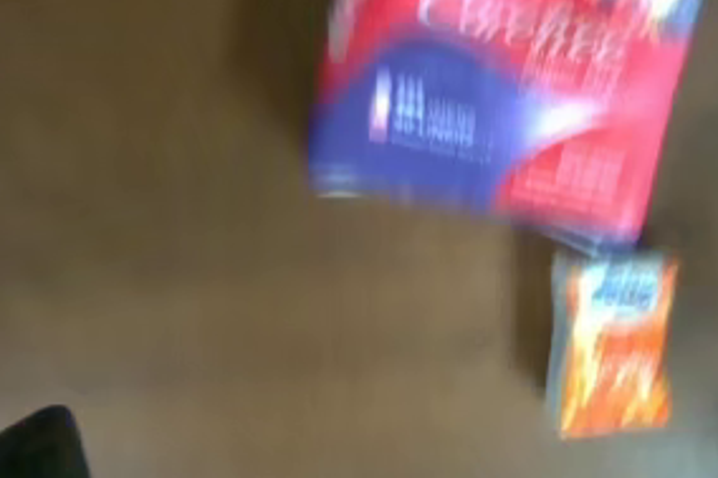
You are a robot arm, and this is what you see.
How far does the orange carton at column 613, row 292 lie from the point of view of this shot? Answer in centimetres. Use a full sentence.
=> The distance from the camera to the orange carton at column 613, row 292 is 33.6 centimetres.
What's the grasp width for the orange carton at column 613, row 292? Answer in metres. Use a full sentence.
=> To grasp the orange carton at column 613, row 292, the gripper must open about 0.047 metres.
